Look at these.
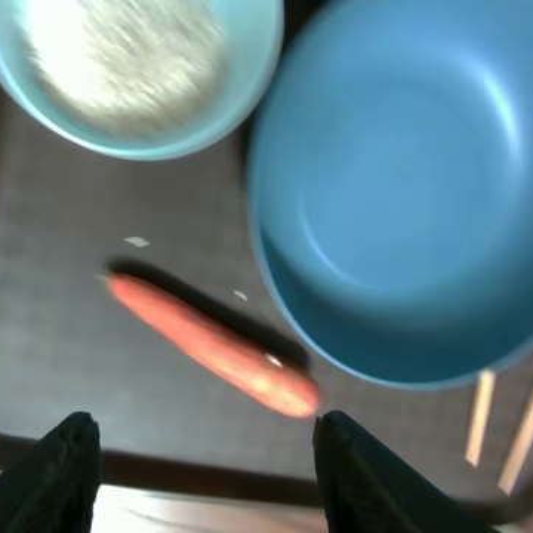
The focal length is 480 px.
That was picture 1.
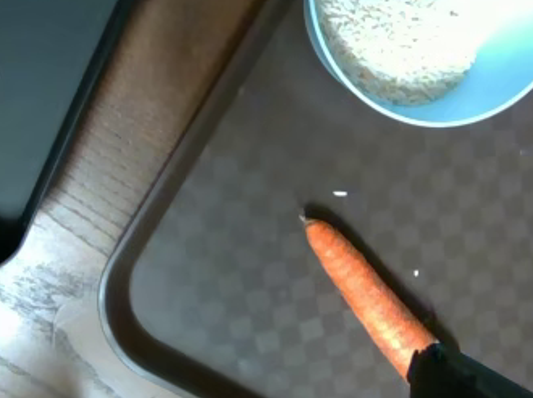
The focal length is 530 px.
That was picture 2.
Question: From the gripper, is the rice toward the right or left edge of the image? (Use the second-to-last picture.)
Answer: left

